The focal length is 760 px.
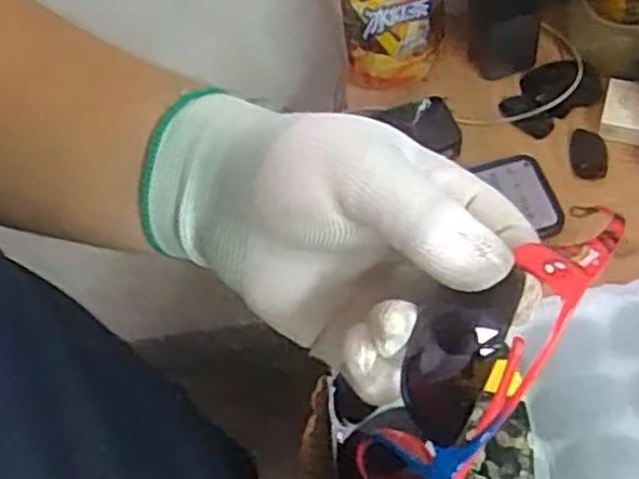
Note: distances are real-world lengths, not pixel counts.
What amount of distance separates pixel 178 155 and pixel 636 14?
20.97 inches

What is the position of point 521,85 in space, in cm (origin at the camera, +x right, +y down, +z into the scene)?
(19.5, -14.8, 71.1)

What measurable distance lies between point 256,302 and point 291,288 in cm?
2.0

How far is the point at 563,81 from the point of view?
2.294 ft

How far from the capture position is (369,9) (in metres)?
0.62

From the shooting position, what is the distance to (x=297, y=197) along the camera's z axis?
9.93 inches

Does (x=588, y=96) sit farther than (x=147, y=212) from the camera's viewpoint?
Yes

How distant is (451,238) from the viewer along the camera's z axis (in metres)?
0.22

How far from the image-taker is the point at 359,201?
0.24 meters

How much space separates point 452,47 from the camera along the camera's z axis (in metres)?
0.69

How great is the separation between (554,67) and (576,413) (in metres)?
0.38

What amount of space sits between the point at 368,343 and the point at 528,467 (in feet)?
0.65

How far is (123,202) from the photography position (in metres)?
0.31

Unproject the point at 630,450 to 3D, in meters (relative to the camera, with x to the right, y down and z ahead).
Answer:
(0.171, 0.116, 0.412)

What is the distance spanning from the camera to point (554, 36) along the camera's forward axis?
27.45 inches

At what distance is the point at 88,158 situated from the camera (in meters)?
0.31

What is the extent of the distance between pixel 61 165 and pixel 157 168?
0.144 feet

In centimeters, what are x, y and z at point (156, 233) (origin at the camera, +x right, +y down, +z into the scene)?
(-6.2, -0.3, 30.7)

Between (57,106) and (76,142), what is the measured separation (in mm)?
17
